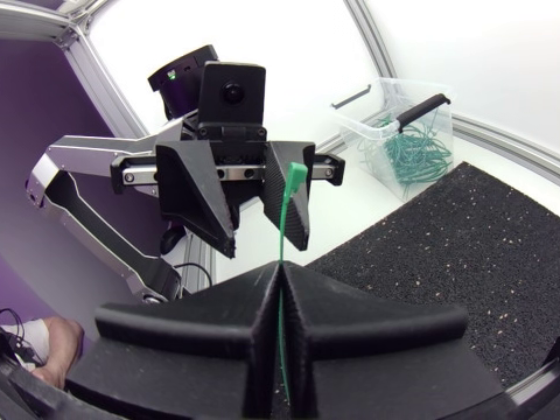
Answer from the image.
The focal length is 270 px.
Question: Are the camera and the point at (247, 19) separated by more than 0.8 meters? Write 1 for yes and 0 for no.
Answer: 0

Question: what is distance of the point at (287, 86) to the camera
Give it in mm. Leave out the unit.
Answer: 683

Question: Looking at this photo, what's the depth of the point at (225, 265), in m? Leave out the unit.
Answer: 0.614

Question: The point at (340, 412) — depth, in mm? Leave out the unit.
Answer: 27

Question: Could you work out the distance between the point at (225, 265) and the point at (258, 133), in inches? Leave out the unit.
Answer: 19.4

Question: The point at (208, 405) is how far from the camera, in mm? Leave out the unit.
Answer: 28

